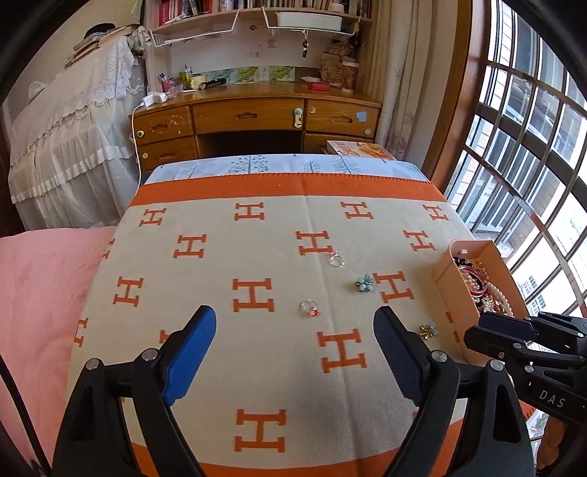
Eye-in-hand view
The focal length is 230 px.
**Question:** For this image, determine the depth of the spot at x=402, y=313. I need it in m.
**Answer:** 0.240 m.

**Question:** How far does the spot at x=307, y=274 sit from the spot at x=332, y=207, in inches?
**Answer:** 5.6 in.

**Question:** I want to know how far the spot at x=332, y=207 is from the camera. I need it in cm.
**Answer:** 36.3 cm.

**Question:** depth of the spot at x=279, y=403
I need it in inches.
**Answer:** 6.9 in.

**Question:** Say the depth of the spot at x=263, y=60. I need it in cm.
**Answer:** 101.2 cm.

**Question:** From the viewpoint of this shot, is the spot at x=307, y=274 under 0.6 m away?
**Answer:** Yes.

